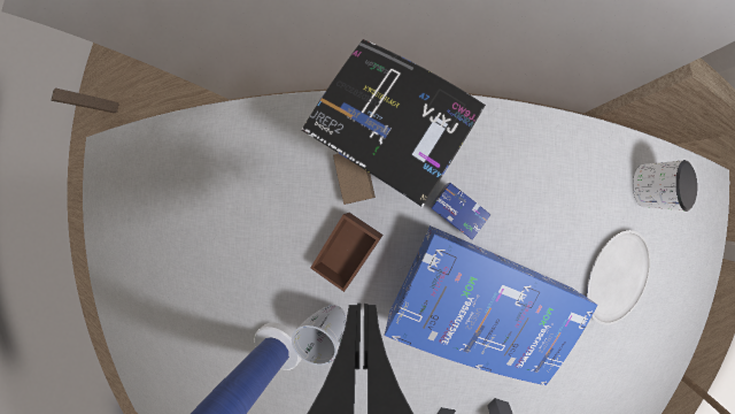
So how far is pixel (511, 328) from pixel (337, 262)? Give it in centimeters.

25.2 centimeters

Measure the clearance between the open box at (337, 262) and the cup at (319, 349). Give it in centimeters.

3.5 centimeters

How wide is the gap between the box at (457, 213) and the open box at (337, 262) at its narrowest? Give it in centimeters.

7.4 centimeters

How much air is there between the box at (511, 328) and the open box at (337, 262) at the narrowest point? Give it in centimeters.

5.3 centimeters

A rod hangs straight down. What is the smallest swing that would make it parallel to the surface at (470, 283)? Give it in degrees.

90°

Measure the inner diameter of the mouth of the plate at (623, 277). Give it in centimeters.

15.7 centimeters

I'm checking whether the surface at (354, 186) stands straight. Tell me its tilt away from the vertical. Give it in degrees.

90°

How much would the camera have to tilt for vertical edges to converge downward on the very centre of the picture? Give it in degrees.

10°

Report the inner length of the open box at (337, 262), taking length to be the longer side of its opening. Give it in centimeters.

8.1 centimeters

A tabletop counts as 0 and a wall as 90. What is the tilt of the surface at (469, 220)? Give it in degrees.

0°

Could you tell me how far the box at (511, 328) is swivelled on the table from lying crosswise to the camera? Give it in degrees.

22°

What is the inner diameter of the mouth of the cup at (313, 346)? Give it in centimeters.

5.5 centimeters

